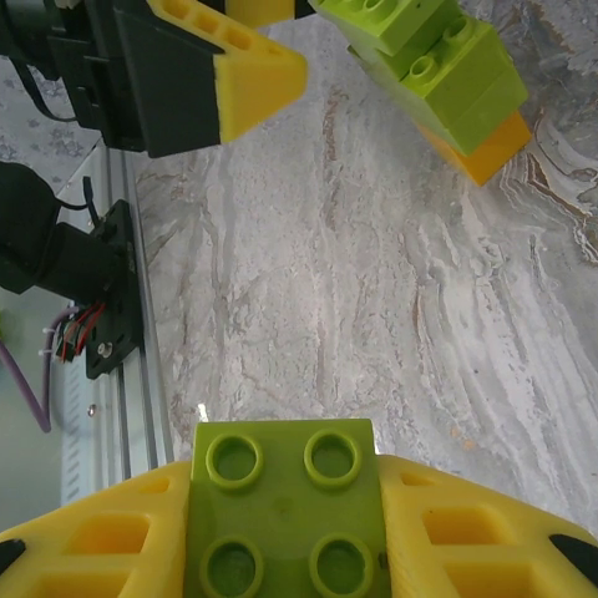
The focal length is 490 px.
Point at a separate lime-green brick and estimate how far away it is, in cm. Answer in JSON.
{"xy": [287, 510], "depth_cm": 7.6}
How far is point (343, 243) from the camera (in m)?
0.28
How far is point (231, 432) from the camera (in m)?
0.08
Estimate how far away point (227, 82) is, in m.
0.17
